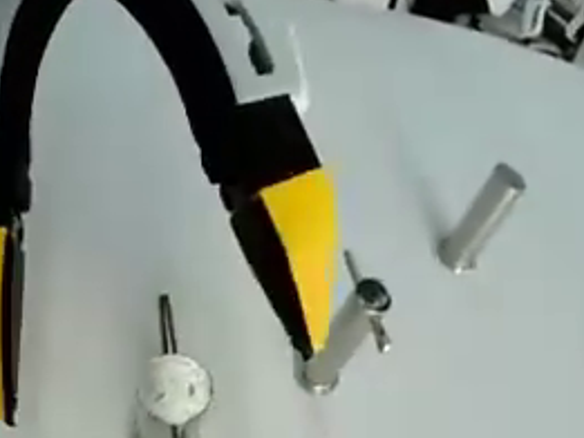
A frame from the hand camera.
<question>is the surface at (90, 90) more distant from the lens than the surface at (70, 204)
(yes/no)</question>
<answer>yes</answer>
<question>From the surface at (269, 419), how far is the surface at (41, 287)? In mm, please. Number only.</question>
<answer>116</answer>
<question>Is the surface at (269, 419) more remote from the camera than the surface at (294, 235)? (yes/no)</question>
<answer>yes</answer>
<question>What depth does the camera see the surface at (41, 287) at? In mm, please. Number only.</question>
<answer>188</answer>
